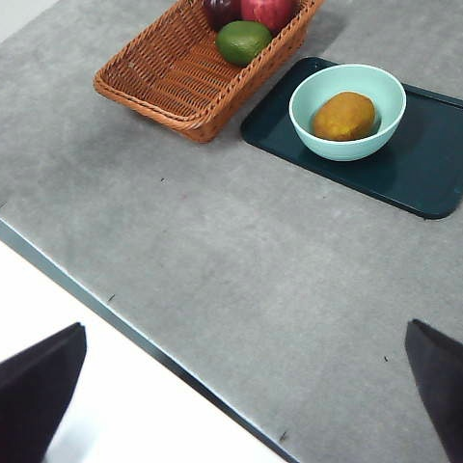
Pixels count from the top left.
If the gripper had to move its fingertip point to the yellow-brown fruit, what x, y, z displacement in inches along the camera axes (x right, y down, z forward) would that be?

(4.0, -5.9, 13.3)

